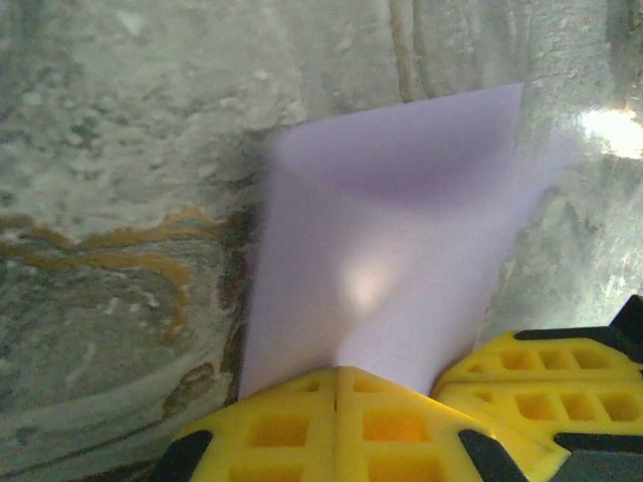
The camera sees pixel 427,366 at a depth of 5.0 inches.
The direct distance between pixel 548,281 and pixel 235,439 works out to 7.3 inches.
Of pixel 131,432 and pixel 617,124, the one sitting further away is pixel 617,124.
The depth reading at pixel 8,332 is 1.8 inches.
